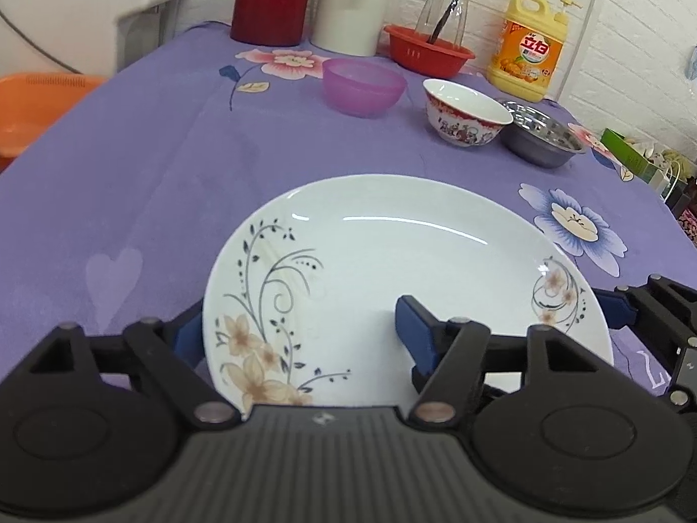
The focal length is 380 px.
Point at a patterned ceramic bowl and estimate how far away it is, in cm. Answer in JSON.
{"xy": [464, 119], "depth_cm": 36.2}
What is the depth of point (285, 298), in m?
0.157
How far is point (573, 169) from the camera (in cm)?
45.2
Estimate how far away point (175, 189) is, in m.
0.249
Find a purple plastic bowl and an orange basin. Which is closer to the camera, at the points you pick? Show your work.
Purple plastic bowl: pixel (363, 86), depth ≈ 37.6 cm
Orange basin: pixel (12, 113), depth ≈ 53.0 cm
Comparison: 37.6 < 53.0
Closer: purple plastic bowl
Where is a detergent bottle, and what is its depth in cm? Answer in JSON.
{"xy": [530, 47], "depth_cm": 65.1}
